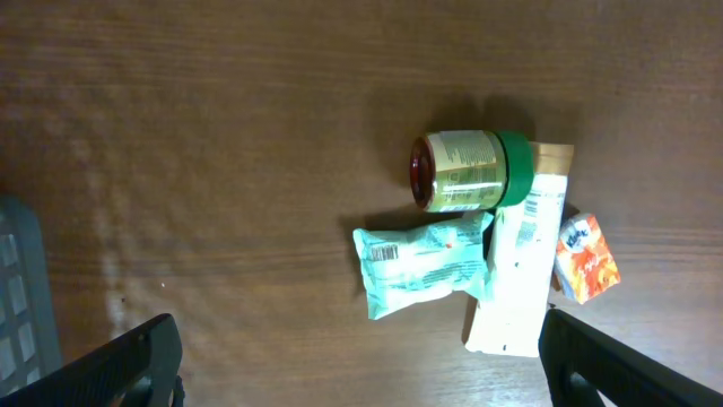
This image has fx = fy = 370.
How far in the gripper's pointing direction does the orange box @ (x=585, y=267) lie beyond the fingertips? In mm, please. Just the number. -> 218
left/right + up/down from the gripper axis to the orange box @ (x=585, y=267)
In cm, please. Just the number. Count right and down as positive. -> [21.4, 13.6]
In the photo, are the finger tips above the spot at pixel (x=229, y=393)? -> yes
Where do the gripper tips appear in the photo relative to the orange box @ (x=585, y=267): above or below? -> below
